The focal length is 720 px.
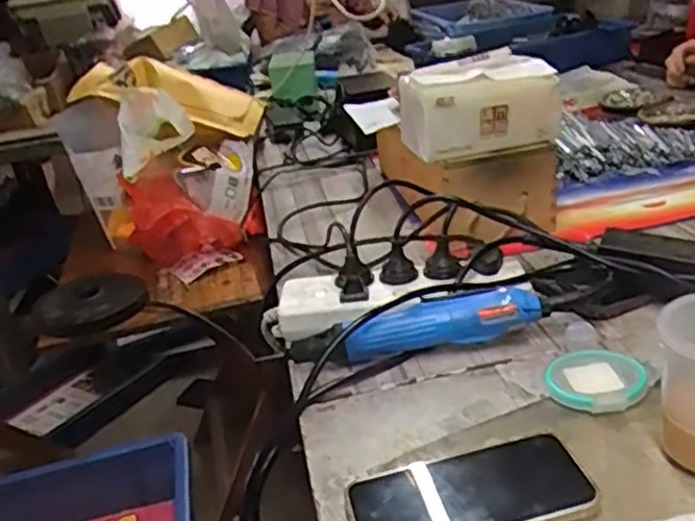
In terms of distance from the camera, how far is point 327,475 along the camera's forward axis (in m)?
0.486

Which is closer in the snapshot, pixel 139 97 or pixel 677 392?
pixel 677 392

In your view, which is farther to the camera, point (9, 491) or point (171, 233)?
point (171, 233)

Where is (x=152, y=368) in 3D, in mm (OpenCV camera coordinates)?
(-443, 246, 1676)

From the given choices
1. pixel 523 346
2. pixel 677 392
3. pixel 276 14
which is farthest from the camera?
pixel 276 14

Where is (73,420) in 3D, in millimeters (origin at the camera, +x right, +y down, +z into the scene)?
(-588, 344, 1591)

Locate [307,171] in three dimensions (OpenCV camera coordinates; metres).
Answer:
(-0.055, -0.125, 1.019)

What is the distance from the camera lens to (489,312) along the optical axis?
57.3 centimetres

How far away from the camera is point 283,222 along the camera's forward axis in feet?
2.835

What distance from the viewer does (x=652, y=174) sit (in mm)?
867

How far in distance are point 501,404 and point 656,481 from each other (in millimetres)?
121

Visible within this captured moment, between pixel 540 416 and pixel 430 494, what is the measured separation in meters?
0.117

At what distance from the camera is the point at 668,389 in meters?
0.436

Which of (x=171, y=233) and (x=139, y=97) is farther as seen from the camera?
(x=171, y=233)

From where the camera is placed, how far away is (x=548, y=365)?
1.814 ft

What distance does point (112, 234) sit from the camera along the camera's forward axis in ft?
3.539

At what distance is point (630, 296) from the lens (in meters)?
0.594

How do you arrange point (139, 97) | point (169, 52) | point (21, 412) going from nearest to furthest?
point (139, 97), point (169, 52), point (21, 412)

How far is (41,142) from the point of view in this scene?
4.468 feet

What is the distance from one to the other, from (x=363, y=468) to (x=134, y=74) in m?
0.723

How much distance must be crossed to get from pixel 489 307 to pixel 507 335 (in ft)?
0.120

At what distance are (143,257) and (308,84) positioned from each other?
1.419 feet

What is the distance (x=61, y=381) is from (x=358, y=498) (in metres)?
1.398
